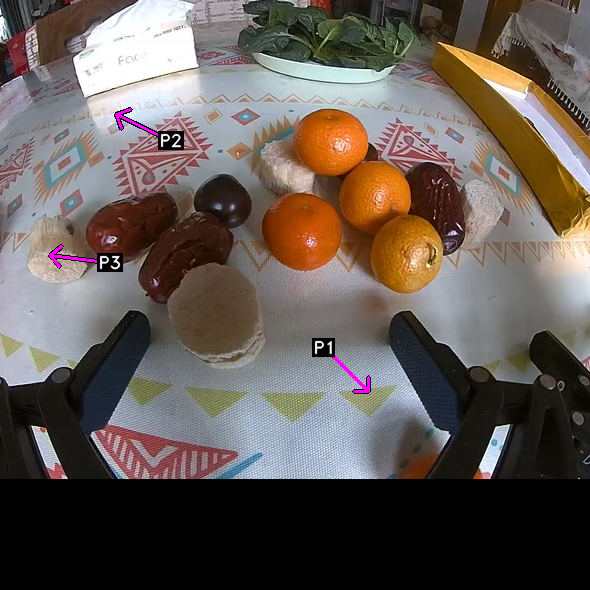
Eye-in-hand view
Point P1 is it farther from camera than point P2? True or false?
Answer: false
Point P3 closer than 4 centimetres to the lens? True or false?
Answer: false
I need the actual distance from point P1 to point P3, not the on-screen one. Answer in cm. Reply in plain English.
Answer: It's about 15.1 centimetres.
